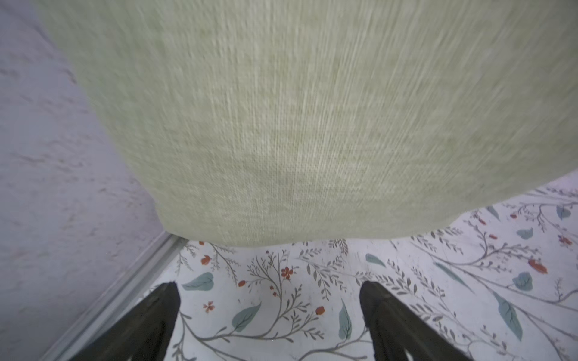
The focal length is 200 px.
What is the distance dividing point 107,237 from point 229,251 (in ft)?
0.455

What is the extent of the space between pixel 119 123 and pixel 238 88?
0.078m

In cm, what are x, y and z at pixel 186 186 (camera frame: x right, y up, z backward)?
(-6.3, -0.5, -14.1)

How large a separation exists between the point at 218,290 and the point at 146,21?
0.205 metres

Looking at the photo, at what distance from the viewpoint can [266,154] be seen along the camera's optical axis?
11.0 centimetres

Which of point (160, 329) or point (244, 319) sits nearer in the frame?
point (160, 329)

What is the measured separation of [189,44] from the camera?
0.255 ft

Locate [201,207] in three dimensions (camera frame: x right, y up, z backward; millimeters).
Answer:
(-58, -21, -157)

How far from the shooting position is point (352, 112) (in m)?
0.092

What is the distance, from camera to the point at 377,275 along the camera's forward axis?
0.211m

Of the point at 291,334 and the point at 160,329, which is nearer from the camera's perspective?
the point at 160,329

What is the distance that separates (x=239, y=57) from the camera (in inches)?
3.12

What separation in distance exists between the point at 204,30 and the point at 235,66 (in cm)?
1.5

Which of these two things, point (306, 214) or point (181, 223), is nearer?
point (306, 214)

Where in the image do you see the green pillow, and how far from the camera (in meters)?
(281, 124), 0.098 meters

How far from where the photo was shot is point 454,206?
151mm

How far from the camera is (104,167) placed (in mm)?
211

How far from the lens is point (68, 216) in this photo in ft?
0.641
